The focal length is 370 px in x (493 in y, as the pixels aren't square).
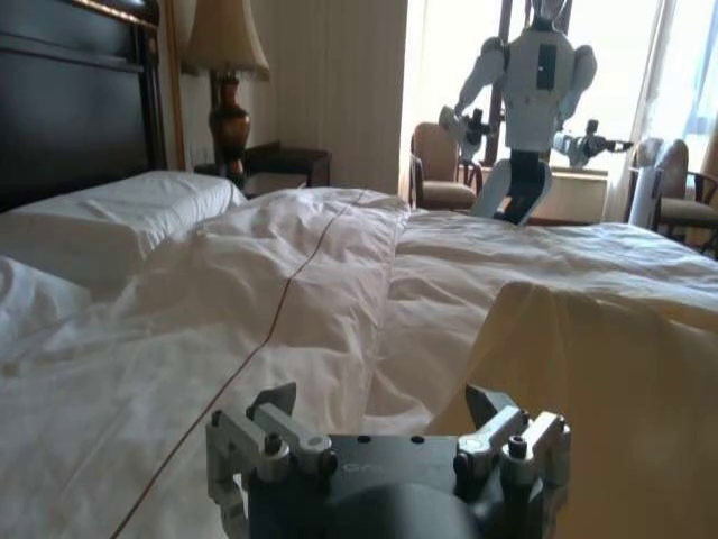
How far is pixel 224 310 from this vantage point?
61.1cm

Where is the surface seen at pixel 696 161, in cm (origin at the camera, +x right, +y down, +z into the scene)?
(341.2, -86.9, 372.9)

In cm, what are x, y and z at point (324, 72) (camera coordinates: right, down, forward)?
(-34.7, -132.4, 318.7)

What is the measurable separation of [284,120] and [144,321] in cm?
291.2

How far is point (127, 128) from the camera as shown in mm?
1468

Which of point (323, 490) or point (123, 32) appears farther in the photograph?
point (123, 32)

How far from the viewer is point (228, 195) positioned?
1398 mm

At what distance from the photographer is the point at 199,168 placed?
173.2cm

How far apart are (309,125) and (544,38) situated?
2.101 m

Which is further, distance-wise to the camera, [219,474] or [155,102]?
[155,102]

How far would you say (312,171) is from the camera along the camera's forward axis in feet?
8.495

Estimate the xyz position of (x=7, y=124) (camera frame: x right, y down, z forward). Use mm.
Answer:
(-1023, -321, 1039)

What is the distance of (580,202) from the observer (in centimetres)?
406.0

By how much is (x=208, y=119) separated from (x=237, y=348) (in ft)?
6.111

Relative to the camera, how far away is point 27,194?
3.623ft

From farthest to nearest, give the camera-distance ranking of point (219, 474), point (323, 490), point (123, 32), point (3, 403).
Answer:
1. point (123, 32)
2. point (3, 403)
3. point (219, 474)
4. point (323, 490)

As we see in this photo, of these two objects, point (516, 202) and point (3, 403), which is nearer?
point (3, 403)

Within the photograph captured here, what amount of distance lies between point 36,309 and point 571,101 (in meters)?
1.968

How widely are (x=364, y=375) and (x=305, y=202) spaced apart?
0.700 metres

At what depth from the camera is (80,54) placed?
1241 millimetres

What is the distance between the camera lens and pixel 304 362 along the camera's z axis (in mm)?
488

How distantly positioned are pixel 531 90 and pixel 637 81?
3.183 meters

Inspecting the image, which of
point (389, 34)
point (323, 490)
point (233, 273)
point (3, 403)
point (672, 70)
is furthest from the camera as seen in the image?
point (672, 70)
